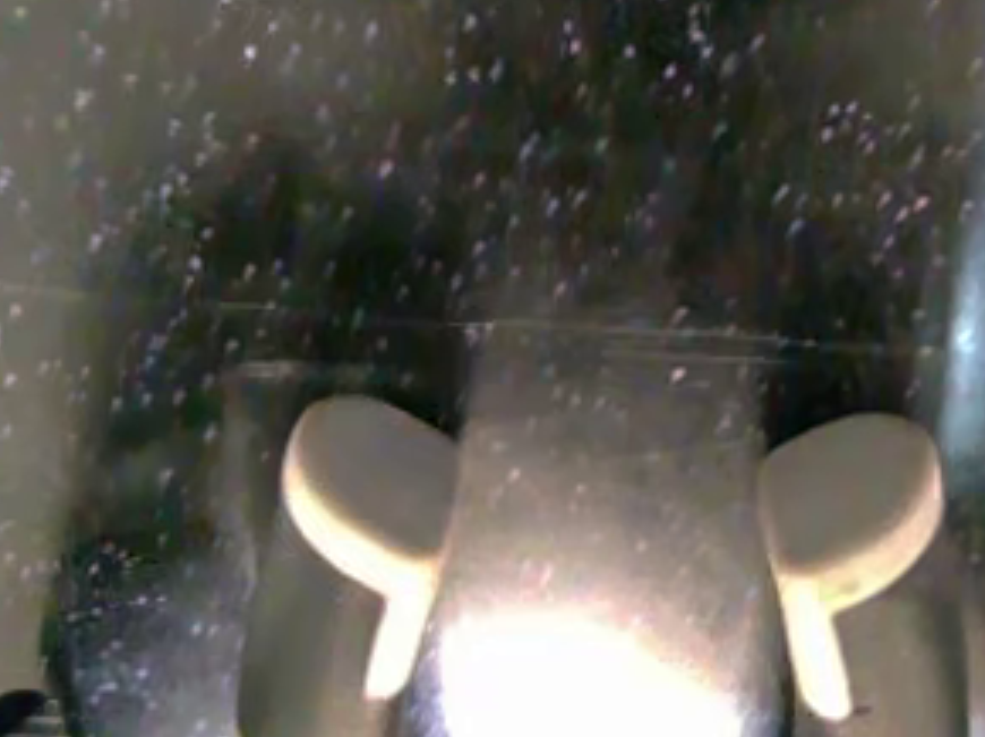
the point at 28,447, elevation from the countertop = 0 mm.
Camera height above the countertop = 73 mm.
